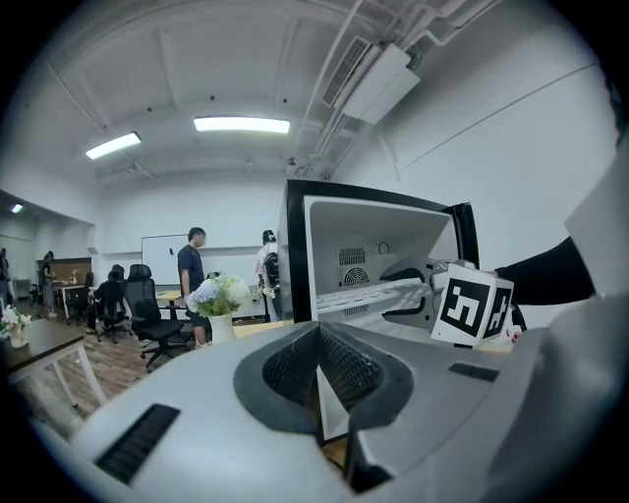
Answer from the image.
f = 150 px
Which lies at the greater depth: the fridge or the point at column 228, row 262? point at column 228, row 262
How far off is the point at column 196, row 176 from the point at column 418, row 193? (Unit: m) 3.81
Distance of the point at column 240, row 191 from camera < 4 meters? yep
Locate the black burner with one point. not in view
